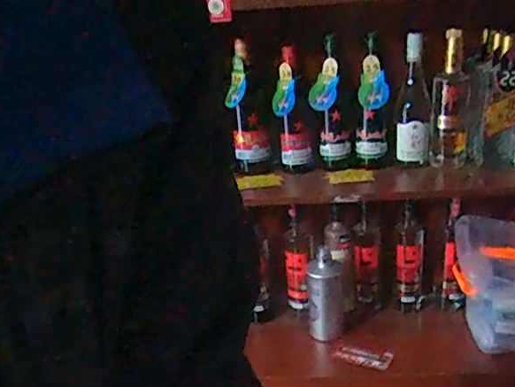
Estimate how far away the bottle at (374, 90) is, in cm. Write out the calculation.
Edge pixels: (373, 31), (369, 166)
Real span ≈ 26.4 cm
Span in pixels = sqrt((373 - 369)^2 + (166 - 31)^2) = 135 px
Focal length ≈ 540 px
Distance = focal length * real span / span in pixels = 540 * 26.4 / 135 = 105.6 cm
